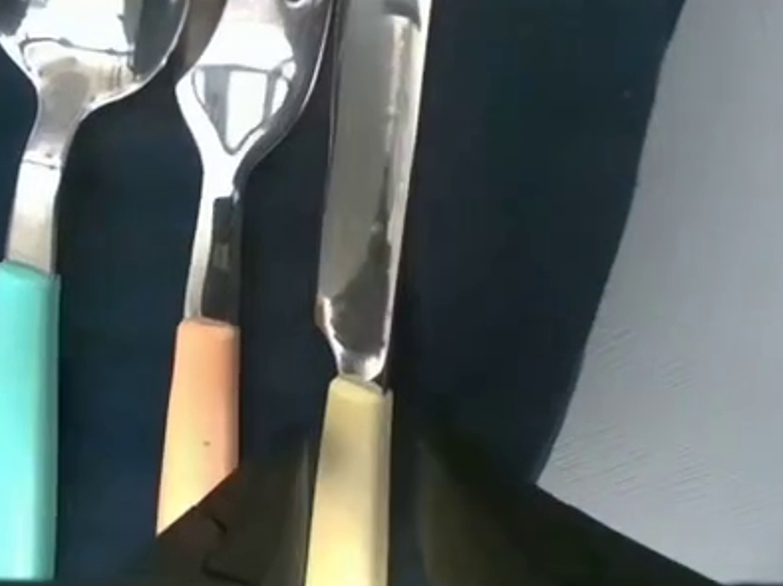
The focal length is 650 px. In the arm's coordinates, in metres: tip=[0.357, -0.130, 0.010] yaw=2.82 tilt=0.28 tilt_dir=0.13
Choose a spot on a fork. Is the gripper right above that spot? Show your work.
Fork: pixel (213, 275)
Spot straight below the gripper: (361, 448)
Gap right in the picture: about -0.025 m
Gap up in the picture: about 0.028 m
Picture right, in the arm's axes = (cos(yaw), sin(yaw)) = (cos(2.82), sin(2.82)) = (-0.949, 0.316)
Picture up, in the arm's axes = (-sin(yaw), cos(yaw)) = (-0.316, -0.949)
Move = gap right * picture right + gap up * picture up = -0.025 * (-0.949, 0.316) + 0.028 * (-0.316, -0.949) = (0.015, -0.034) m
Target = tip + move = (0.357, -0.130) + (0.015, -0.034) = (0.372, -0.164) m
Distance to move = sqrt(0.015^2 + (-0.034)^2) = 0.037 m
Lined up (within 0.02 m)? 0.037 >= 0.02, so no
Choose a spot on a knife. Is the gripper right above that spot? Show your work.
Knife: pixel (350, 402)
Spot straight below the gripper: (361, 448)
Gap right in the picture: about -0.002 m
Gap up in the picture: about 0.011 m
Picture right, in the arm's axes = (cos(yaw), sin(yaw)) = (cos(2.82), sin(2.82)) = (-0.949, 0.316)
Picture up, in the arm's axes = (-sin(yaw), cos(yaw)) = (-0.316, -0.949)
Move = gap right * picture right + gap up * picture up = -0.002 * (-0.949, 0.316) + 0.011 * (-0.316, -0.949) = (-0.002, -0.011) m
Target = tip + move = (0.357, -0.130) + (-0.002, -0.011) = (0.355, -0.141) m
Distance to move = sqrt((-0.002)^2 + (-0.011)^2) = 0.011 m
Lined up (within 0.02 m)? 0.011 < 0.02, so yes
